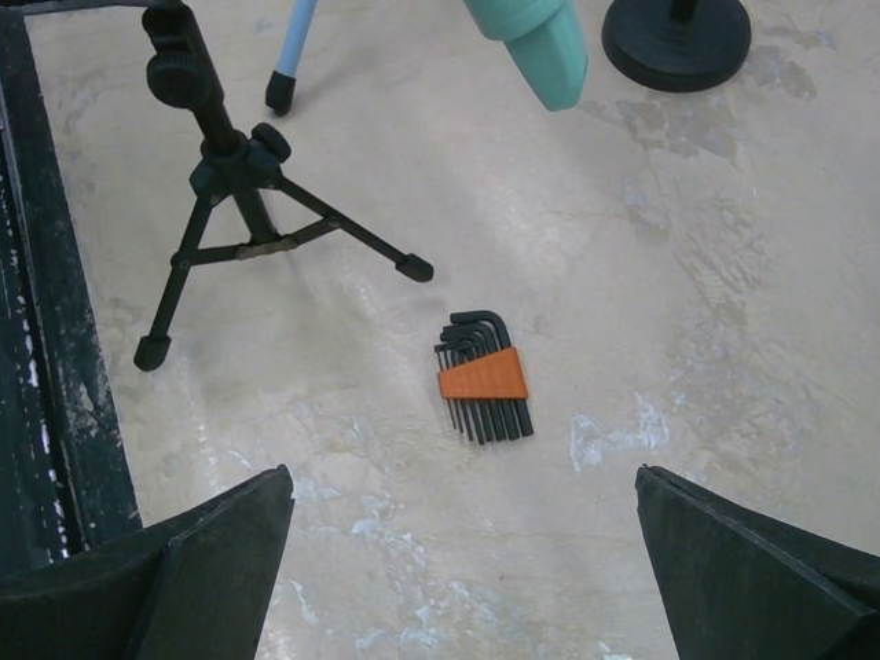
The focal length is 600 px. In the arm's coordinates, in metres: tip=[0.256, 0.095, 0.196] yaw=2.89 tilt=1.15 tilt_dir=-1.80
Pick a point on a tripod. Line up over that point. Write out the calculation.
Tripod: at (237, 171)
Spot straight below the gripper: (482, 548)
Gap right in the picture ≈ -0.113 m
Gap up in the picture ≈ 0.162 m
Picture right, in the arm's axes = (cos(yaw), sin(yaw)) = (cos(2.89), sin(2.89)) = (-0.969, 0.249)
Picture up, in the arm's axes = (-sin(yaw), cos(yaw)) = (-0.249, -0.969)
Move = gap right × picture right + gap up × picture up = -0.113 × (-0.969, 0.249) + 0.162 × (-0.249, -0.969) = (0.069, -0.185) m
Goal = tip + move = (0.256, 0.095) + (0.069, -0.185) = (0.325, -0.090) m
Distance to move = √(0.069² + (-0.185)²) = 0.197 m
Lined up before the move (within 0.02 m)? 0.197 ≥ 0.02, so no
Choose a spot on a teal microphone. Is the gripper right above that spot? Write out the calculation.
Teal microphone: at (545, 30)
Spot straight below the gripper: (482, 548)
Gap right in the picture ≈ 0.026 m
Gap up in the picture ≈ 0.135 m
Picture right, in the arm's axes = (cos(yaw), sin(yaw)) = (cos(2.89), sin(2.89)) = (-0.969, 0.249)
Picture up, in the arm's axes = (-sin(yaw), cos(yaw)) = (-0.249, -0.969)
Move = gap right × picture right + gap up × picture up = 0.026 × (-0.969, 0.249) + 0.135 × (-0.249, -0.969) = (-0.059, -0.124) m
Goal = tip + move = (0.256, 0.095) + (-0.059, -0.124) = (0.197, -0.029) m
Distance to move = √((-0.059)² + (-0.124)²) = 0.137 m
Lined up (within 0.02 m)? 0.137 ≥ 0.02, so no
